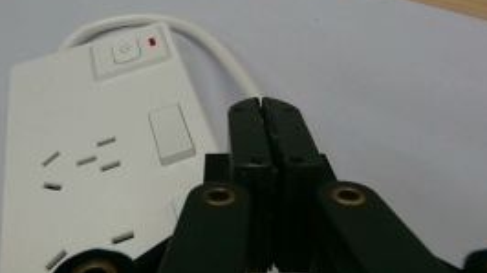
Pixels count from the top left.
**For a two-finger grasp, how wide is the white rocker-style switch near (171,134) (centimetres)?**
1.3

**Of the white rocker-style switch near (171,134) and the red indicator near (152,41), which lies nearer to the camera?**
white rocker-style switch

